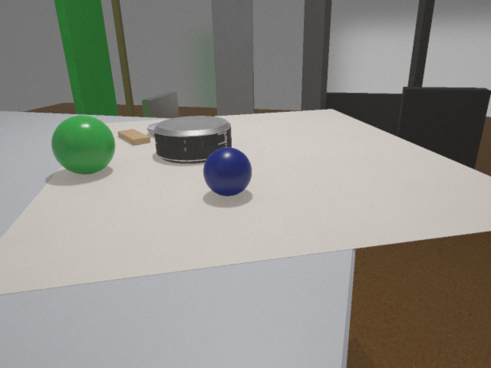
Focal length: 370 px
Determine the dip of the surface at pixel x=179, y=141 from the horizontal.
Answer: 90°
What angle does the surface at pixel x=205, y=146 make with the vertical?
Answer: 0°
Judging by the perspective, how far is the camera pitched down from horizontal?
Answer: 22°
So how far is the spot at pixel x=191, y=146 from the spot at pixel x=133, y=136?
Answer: 5 inches
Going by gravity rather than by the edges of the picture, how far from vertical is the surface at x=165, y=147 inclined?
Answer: 0°
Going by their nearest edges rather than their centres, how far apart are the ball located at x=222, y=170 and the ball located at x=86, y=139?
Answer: 4 inches
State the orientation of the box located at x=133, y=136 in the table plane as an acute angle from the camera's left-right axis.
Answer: 54°
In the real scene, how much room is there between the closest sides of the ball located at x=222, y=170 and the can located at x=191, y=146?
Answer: 3 inches
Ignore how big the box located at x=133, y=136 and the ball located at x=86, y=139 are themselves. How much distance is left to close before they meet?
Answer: 3 inches
